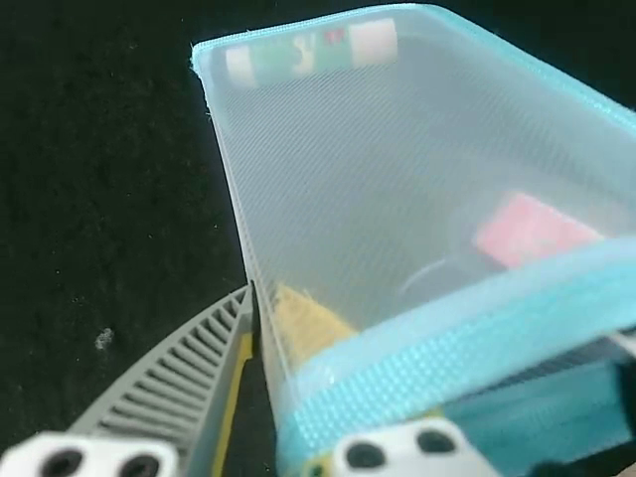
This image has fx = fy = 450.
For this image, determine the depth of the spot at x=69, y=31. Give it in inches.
8.9 in

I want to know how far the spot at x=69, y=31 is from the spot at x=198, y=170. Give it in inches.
3.7 in

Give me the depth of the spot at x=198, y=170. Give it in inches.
8.8 in

